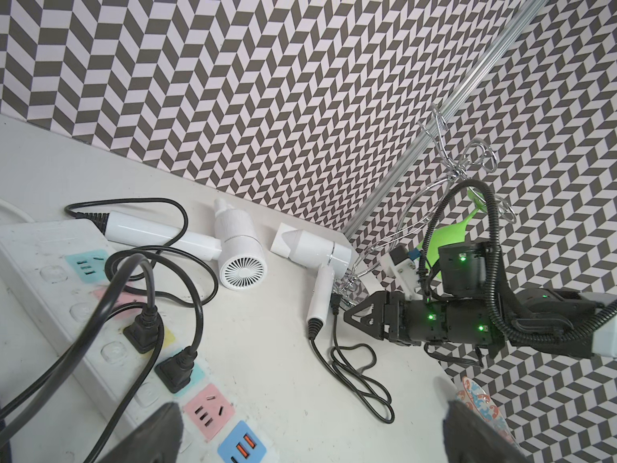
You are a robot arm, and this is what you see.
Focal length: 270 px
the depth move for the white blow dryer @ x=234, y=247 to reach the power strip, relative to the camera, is closer
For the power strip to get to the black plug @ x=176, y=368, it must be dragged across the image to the right.
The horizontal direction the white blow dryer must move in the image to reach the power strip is left.
